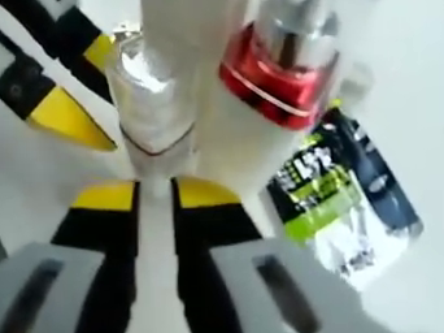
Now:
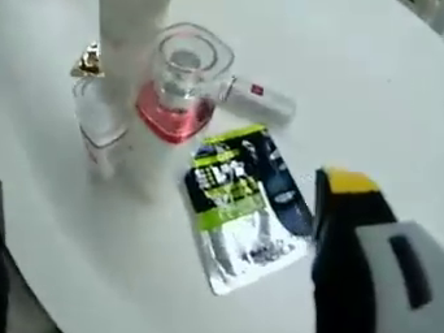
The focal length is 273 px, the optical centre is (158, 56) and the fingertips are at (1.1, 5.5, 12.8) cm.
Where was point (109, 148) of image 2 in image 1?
[167, 155]
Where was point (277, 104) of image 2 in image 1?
[354, 73]
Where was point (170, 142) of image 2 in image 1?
[282, 122]
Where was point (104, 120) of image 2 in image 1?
[163, 107]
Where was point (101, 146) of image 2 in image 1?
[156, 152]
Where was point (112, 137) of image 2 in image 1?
[174, 135]
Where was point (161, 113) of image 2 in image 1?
[269, 75]
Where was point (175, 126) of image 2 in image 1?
[294, 95]
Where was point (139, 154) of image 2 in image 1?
[214, 155]
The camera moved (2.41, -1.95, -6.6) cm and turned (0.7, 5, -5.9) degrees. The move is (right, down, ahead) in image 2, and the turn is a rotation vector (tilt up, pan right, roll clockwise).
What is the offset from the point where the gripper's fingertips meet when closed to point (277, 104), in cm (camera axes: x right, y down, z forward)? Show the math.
Match in image 1: (354, 73)
Lens distortion: too large to triangulate
Depth ≈ 28.2 cm
Right of the camera ≈ 13.3 cm
Down from the camera ≈ 5.4 cm
Offset = (right, down, depth) - fingertips = (13.3, 5.4, 28.2) - (1.1, 5.5, 12.8) = (12.2, -0.1, 15.4) cm
Between the fingers? no
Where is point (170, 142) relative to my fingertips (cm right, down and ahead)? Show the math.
Match in image 1: (282, 122)
Lens distortion: too large to triangulate
Depth ≈ 14.2 cm
Right of the camera = (x - centre x) · depth / focal length = (170 - 158) · 14.2 / 273 = 0.6 cm
Down from the camera = (y - centre y) · depth / focal length = (142 - 56) · 14.2 / 273 = 4.5 cm
Offset = (right, down, depth) - fingertips = (0.6, 4.5, 14.2) - (1.1, 5.5, 12.8) = (-0.5, -1.0, 1.4) cm
Between the fingers? maybe
